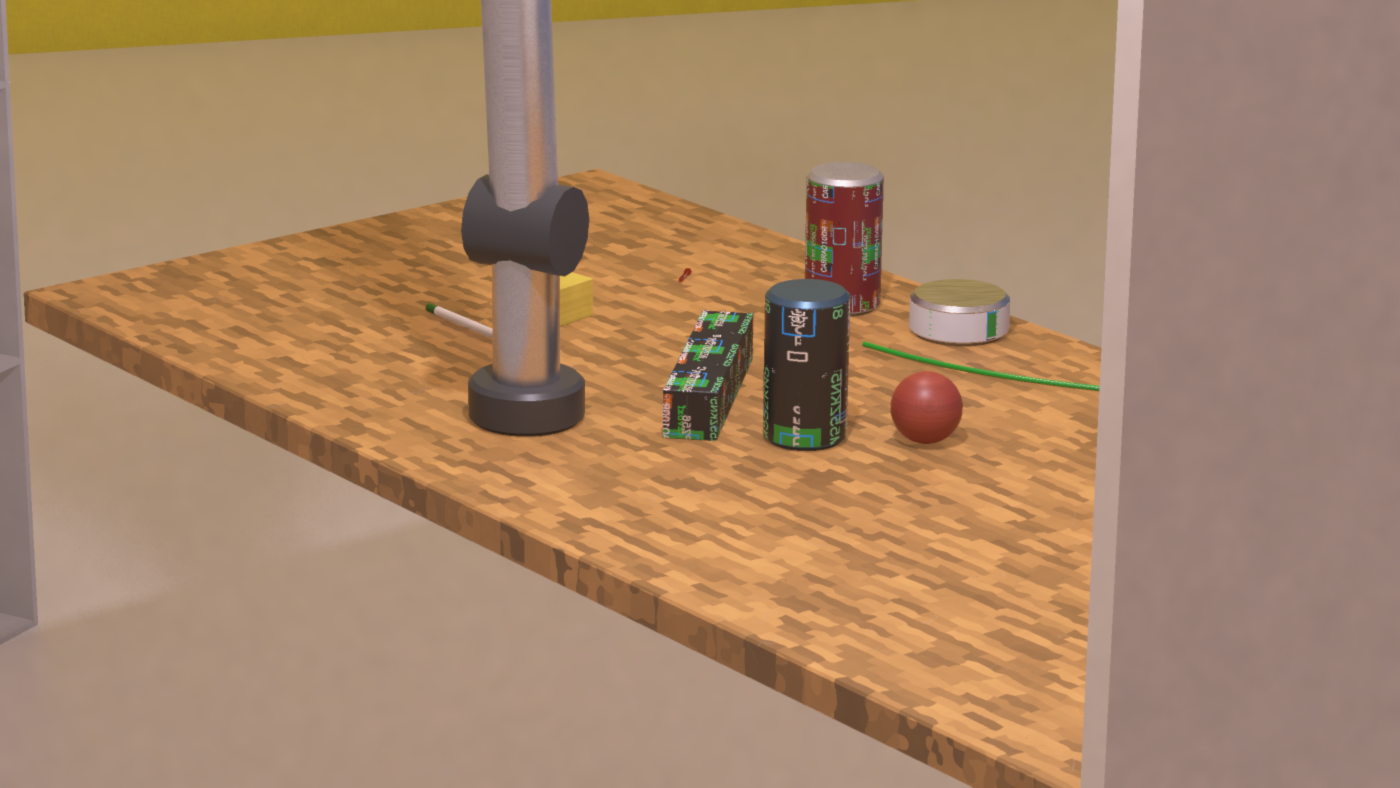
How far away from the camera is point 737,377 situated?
119.99 inches

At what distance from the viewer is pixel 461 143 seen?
602.4cm

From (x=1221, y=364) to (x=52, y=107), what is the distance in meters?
4.185

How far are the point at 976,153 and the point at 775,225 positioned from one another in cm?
52.0

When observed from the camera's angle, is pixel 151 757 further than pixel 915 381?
Yes

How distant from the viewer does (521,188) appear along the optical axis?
2.901 meters

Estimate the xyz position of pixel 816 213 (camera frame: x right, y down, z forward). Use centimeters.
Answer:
(10.0, -15.4, 322.2)

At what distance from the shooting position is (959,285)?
3218 millimetres

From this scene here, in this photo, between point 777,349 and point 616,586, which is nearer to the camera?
point 616,586

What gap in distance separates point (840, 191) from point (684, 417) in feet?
1.137

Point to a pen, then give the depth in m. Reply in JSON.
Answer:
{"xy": [459, 320], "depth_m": 3.209}

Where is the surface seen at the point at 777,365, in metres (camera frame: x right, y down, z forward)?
(0.060, -0.022, 2.913)

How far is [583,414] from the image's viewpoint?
298.6cm

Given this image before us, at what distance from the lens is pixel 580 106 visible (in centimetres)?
624.4

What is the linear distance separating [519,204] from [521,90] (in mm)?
93

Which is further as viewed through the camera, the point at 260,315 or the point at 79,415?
the point at 79,415

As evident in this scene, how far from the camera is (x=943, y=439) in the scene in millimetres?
2941

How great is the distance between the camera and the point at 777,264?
3385 millimetres
